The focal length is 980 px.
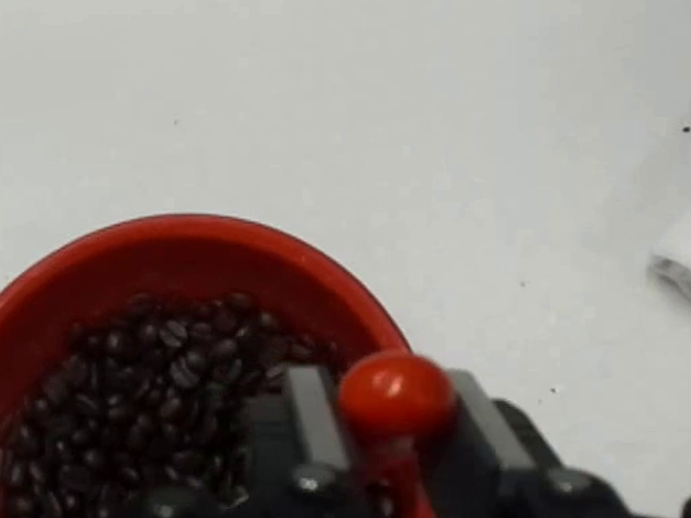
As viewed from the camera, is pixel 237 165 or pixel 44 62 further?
pixel 44 62

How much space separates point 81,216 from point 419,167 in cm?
13.0

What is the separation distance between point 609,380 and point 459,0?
15.3 centimetres

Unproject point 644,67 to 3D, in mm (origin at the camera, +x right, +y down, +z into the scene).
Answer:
(100, -65, 362)

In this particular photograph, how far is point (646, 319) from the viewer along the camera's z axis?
329 mm

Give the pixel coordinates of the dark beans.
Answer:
(143, 420)

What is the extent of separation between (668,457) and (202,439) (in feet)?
0.464

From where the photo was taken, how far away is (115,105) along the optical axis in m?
0.392

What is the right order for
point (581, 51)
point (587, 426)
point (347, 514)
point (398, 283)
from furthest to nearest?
point (581, 51) → point (398, 283) → point (587, 426) → point (347, 514)

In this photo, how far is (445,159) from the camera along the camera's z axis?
361 millimetres

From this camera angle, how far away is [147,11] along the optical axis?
406 mm

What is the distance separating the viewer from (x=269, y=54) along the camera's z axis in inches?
15.31

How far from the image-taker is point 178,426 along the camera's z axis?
0.288m

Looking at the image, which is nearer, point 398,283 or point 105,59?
point 398,283

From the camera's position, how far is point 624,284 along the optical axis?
0.334 meters

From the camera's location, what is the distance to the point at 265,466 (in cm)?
14.1

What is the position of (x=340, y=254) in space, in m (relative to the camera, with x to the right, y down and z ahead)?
(-0.002, -0.001, 0.353)

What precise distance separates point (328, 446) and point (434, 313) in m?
0.203
